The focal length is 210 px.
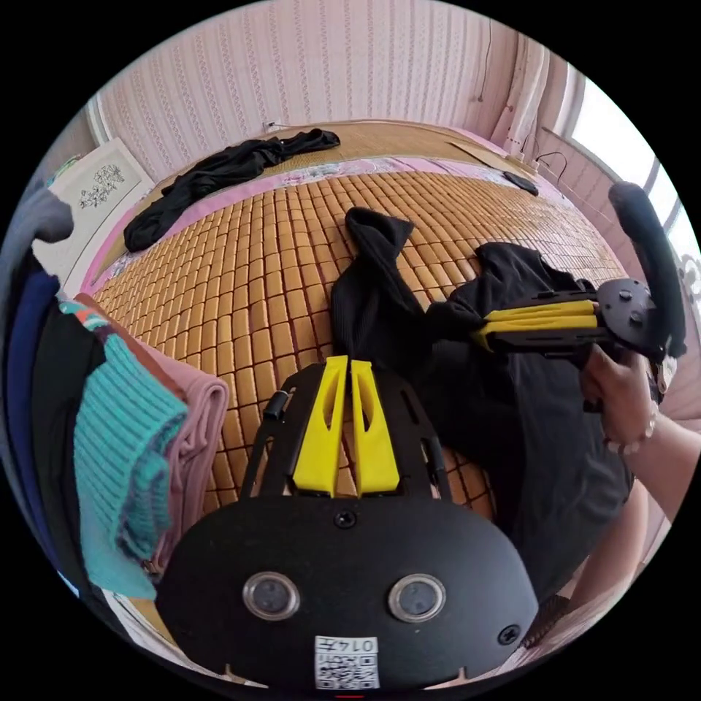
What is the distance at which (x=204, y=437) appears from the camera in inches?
7.27

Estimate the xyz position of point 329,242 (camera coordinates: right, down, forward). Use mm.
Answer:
(-40, -194, 311)

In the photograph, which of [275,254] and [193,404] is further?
[275,254]

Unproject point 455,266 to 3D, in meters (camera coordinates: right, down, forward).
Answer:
(0.166, -0.151, 0.292)

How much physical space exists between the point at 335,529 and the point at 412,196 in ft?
1.785

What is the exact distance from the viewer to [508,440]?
0.190 metres

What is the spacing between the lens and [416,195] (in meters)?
0.372

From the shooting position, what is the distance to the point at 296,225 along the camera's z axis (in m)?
0.328

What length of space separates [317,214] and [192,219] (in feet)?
1.226

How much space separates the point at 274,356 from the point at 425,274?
244 mm

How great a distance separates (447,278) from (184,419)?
0.389m

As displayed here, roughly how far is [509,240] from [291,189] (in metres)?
0.517

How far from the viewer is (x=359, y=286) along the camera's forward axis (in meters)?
0.267

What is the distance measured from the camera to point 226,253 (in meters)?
0.310

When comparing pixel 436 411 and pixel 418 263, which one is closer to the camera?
pixel 436 411

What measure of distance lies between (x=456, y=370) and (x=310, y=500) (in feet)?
0.709

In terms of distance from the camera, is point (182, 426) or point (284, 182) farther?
point (284, 182)

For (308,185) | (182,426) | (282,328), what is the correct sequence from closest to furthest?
(182,426), (282,328), (308,185)

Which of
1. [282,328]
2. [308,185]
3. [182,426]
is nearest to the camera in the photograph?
[182,426]

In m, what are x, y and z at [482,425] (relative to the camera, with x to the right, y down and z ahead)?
(0.146, 0.076, 0.199)

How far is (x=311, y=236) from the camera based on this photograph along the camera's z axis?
1.043ft

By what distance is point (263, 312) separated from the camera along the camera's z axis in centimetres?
26.4

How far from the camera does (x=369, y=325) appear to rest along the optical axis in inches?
9.58
